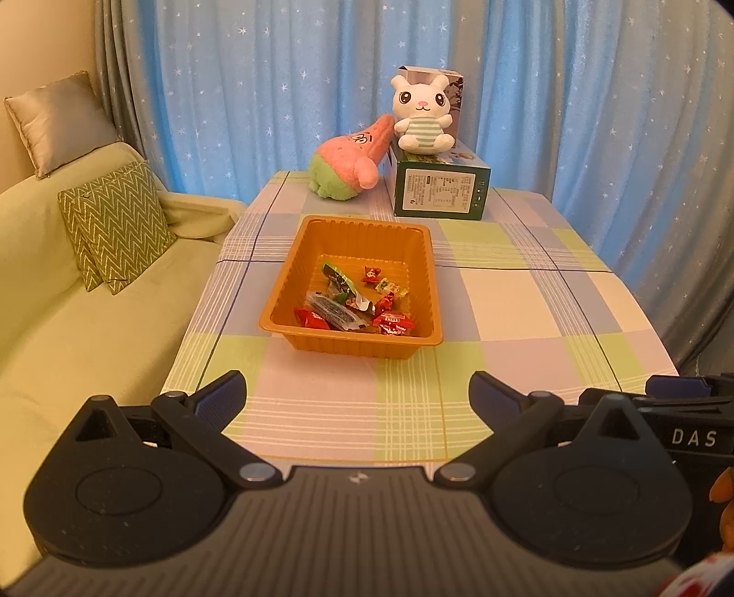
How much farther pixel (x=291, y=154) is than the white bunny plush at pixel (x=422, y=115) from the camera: 18.5 in.
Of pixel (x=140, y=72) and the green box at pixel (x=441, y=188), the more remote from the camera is pixel (x=140, y=72).
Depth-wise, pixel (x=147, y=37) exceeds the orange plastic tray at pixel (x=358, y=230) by 12.3 in.
